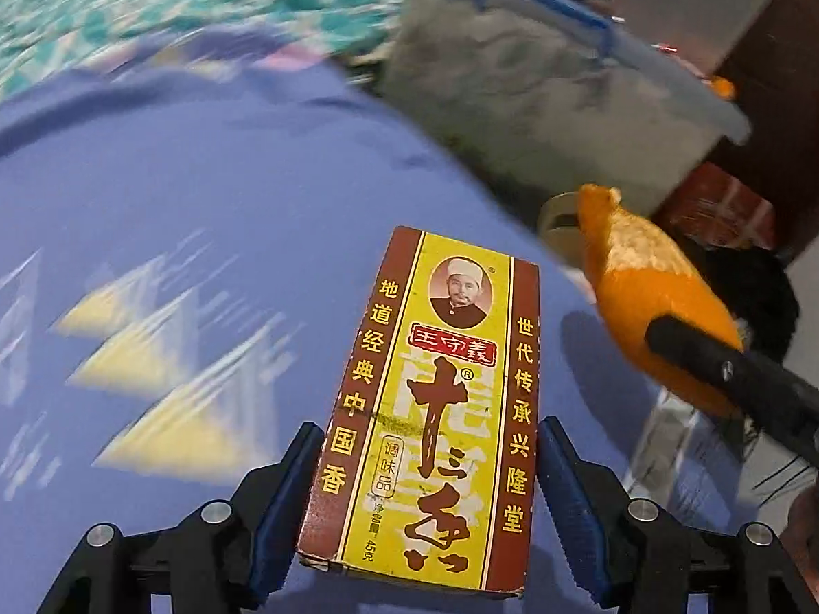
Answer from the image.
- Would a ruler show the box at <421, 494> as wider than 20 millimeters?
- yes
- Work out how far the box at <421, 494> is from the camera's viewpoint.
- approximately 98 millimeters
